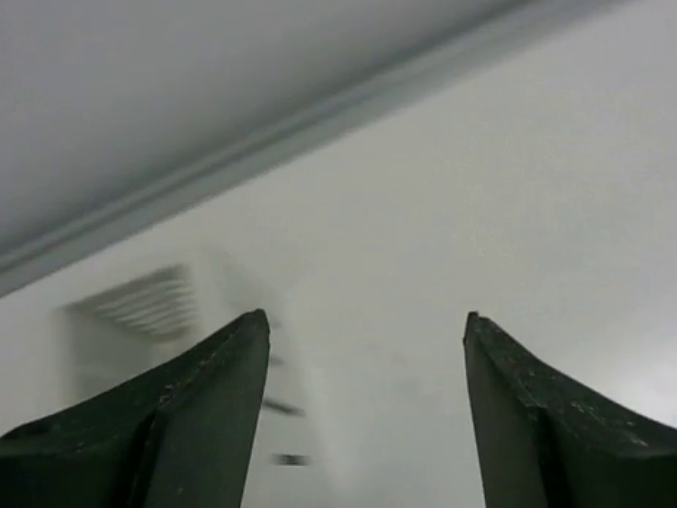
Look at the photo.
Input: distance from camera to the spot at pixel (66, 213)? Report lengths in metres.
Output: 0.544 m.
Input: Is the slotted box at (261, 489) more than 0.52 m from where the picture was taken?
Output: No.
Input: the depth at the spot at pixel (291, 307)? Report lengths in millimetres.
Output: 438 mm.
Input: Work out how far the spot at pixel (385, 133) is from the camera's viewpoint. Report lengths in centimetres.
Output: 47.3 cm.
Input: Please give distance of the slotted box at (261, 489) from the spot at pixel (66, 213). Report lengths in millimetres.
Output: 376 mm.
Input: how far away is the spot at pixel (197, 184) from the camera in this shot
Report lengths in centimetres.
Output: 51.8 cm.
